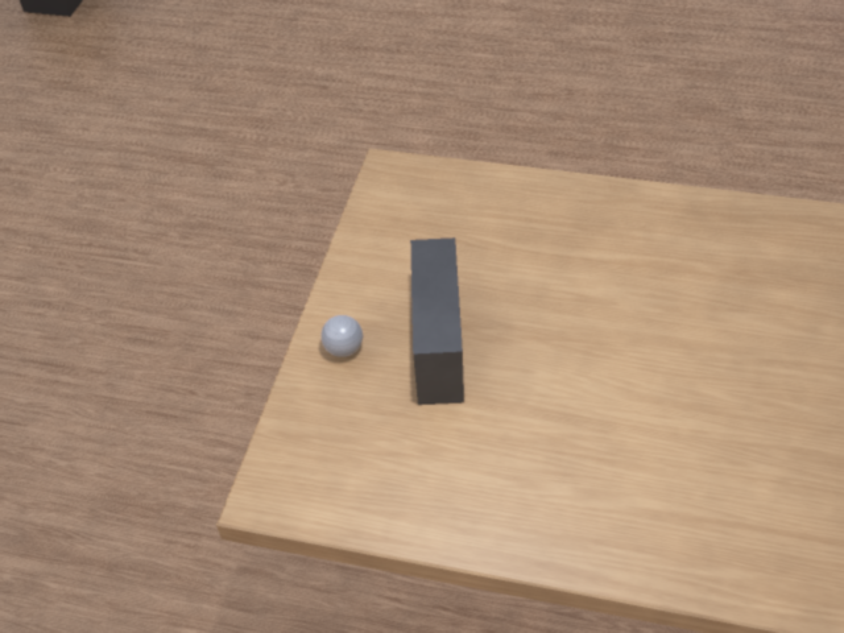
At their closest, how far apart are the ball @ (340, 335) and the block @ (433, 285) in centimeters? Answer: Around 5.3 cm.
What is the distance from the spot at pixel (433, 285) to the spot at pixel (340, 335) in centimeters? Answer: Around 10.6 cm.
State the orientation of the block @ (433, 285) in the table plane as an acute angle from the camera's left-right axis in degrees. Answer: Around 89 deg.
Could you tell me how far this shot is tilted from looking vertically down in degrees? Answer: Around 41 deg.
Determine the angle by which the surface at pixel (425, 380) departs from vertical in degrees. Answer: Around 0 deg.
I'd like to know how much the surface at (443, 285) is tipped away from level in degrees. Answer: Around 0 deg.
